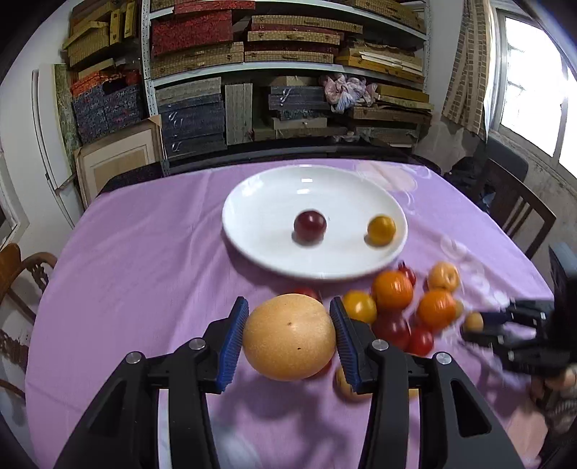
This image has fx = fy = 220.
**Question:** Of the big tan fruit at (290,337) and the plate at (245,248), which one is farther from the camera?
**Answer:** The plate lies farther out.

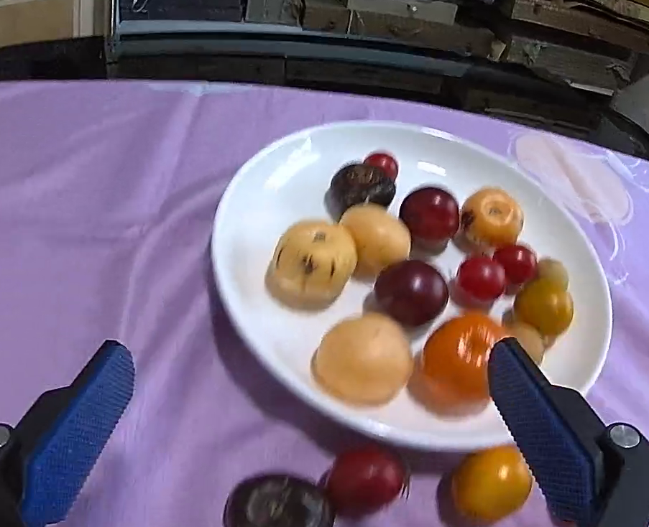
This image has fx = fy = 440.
**Question:** Of the yellow-orange tomato at (491,484) and the purple tablecloth at (23,247), which one is farther from the camera?
**Answer:** The purple tablecloth lies farther out.

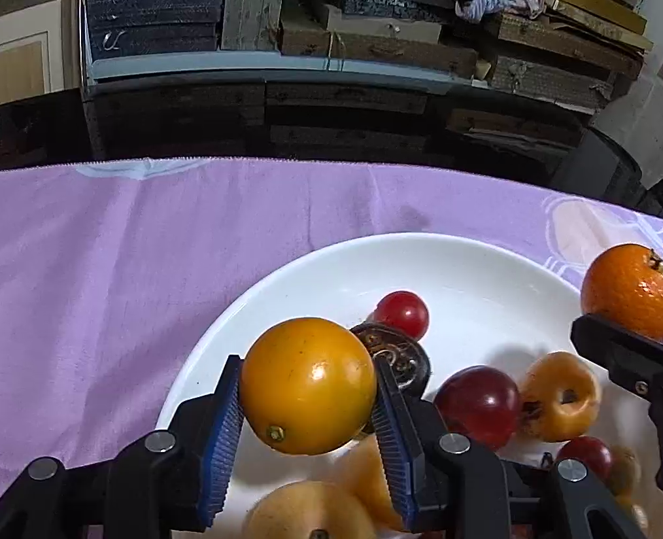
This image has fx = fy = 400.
**Question:** Of the white oval plate at (203,374) and the smooth yellow-orange fruit at (306,384), which one is farther from the camera?
**Answer:** The white oval plate lies farther out.

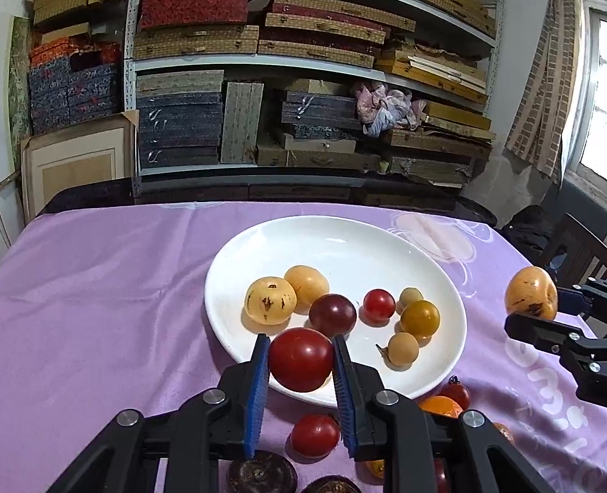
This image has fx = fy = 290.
**Question:** Of the white plate at (338,241) and the small cherry tomato at (379,305), which one is farther from the camera?
**Answer:** The white plate lies farther out.

